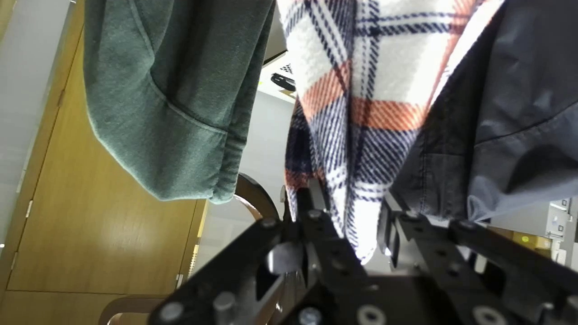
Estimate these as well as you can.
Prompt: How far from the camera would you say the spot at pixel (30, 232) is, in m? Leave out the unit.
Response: 1.767

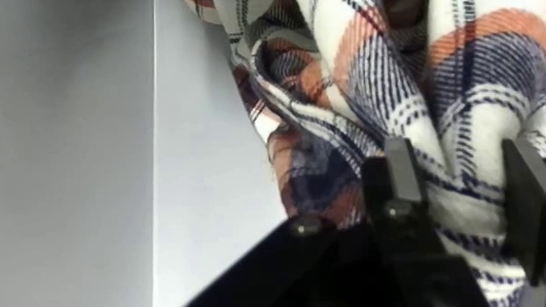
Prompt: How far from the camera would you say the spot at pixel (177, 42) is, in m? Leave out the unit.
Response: 0.626

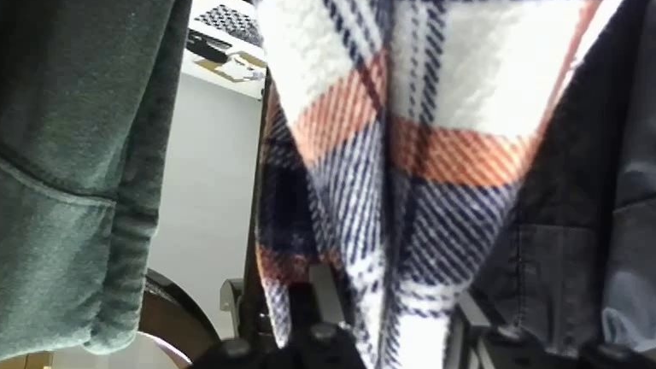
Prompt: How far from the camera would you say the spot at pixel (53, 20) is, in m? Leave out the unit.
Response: 0.183

